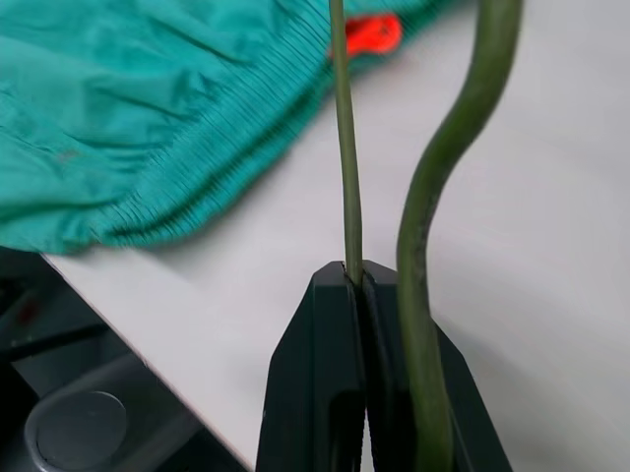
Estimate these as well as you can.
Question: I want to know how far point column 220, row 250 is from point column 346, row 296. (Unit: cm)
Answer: 10.0 centimetres

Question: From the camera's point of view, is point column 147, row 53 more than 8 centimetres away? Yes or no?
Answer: Yes

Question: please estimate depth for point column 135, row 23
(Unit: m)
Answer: 0.178 metres

